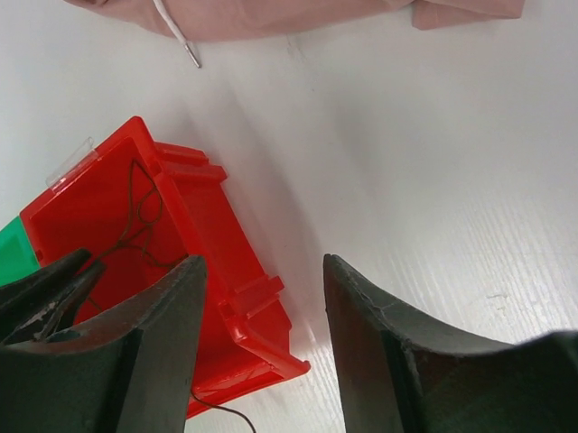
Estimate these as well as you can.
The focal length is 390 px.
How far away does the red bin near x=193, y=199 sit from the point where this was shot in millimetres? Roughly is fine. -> 231
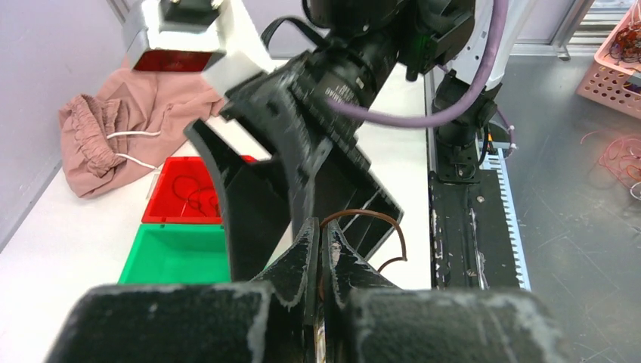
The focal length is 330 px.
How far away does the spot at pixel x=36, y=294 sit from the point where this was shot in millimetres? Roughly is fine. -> 499
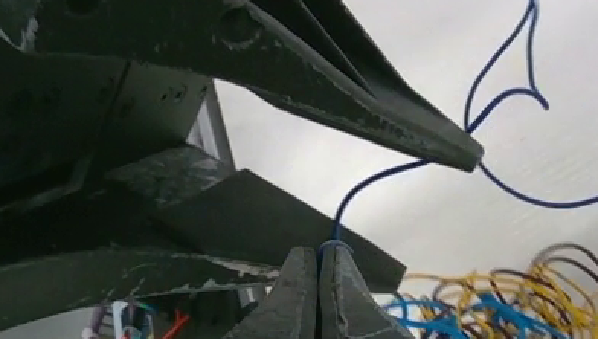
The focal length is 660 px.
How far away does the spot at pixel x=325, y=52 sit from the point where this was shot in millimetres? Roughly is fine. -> 161
